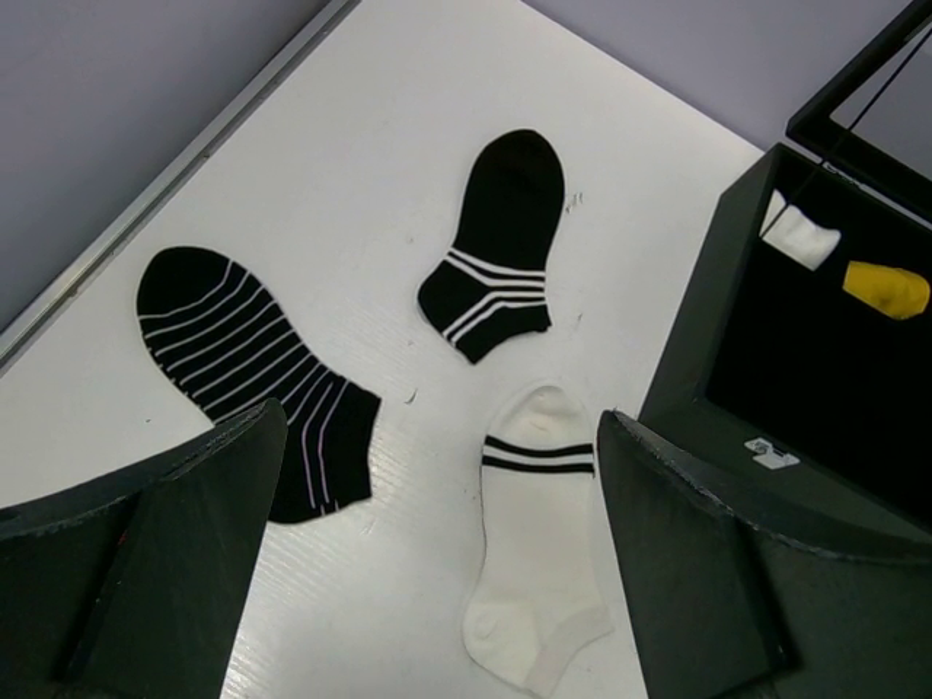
Q1. From the wrist camera, does the white sock at (804,241) show up left or right of the gripper?
[1] right [2] left
A1. 1

Q2. Give the depth of the black box at (788,382) relative to the camera.
[1] 24 cm [2] 42 cm
A2. 2

Q3. How far does the hand need to go straight ahead to be even with the white sock at (804,241)?
[1] 29 cm [2] 174 cm [3] 52 cm [4] 95 cm
A3. 1

Q4. With respect to the gripper, is the black box at (788,382) located on the left or on the right?
[1] left [2] right
A4. 2

